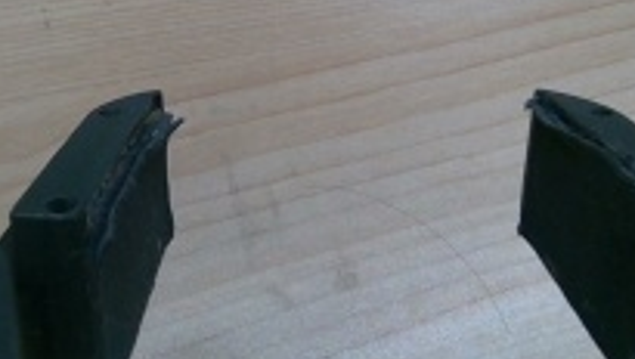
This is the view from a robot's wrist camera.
depth check: the point at [212, 227] vs the point at [456, 66], which is farther
point at [456, 66]
How far from the camera would you say the point at [320, 168] is? [centimeters] Digits only.
18
How far does the camera sit from the point at [459, 202]? [centimeters] Digits only.
18
Estimate the camera's range to the point at [401, 171]. [centimeters] Digits only.
18
What's the z-distance of the point at [376, 292] from the camera? [centimeters] Digits only.
16
Camera distance of the point at [407, 242]? [centimeters] Digits only.
17
What distance separates the point at [212, 227] from the point at [401, 171]? [centimeters] Digits only.
5
